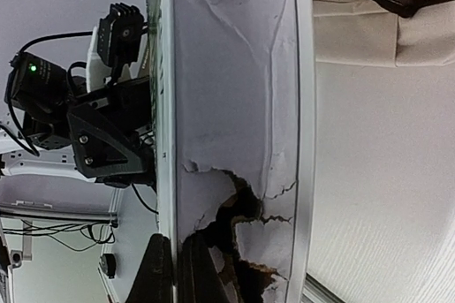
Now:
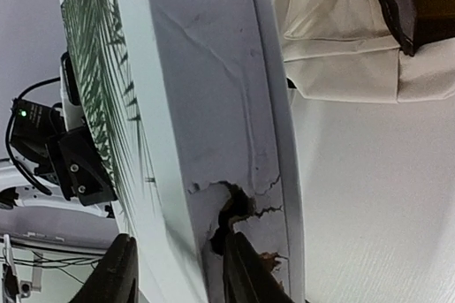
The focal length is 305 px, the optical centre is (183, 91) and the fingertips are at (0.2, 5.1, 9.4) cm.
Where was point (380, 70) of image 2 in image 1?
[378, 32]
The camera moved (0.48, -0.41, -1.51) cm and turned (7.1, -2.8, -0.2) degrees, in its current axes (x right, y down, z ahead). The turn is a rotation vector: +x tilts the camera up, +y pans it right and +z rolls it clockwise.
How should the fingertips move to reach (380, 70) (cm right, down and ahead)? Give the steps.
Same point in image 1: (378, 32)
Lens distortion: too large to triangulate
Estimated depth ≈ 26.3 cm
Right of the camera ≈ 19.8 cm
Down from the camera ≈ -2.2 cm
From the fingertips = (right, down, depth) − fingertips = (19.8, -2.2, 26.3) − (0.2, 5.1, 9.4) = (19.6, -7.3, 16.9) cm
Between the fingers? no
